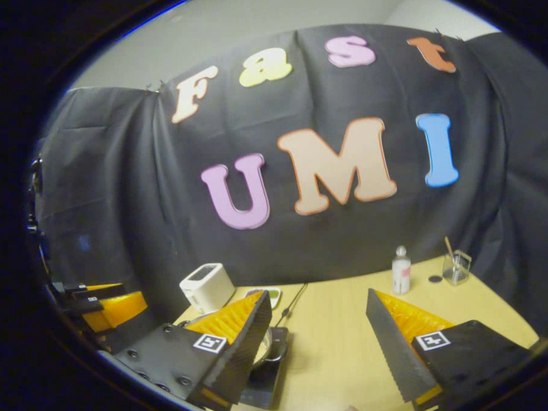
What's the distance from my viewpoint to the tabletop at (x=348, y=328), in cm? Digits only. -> 42.7
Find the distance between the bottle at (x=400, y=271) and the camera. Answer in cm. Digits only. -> 47.2
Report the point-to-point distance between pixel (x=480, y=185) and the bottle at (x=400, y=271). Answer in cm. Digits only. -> 54.6
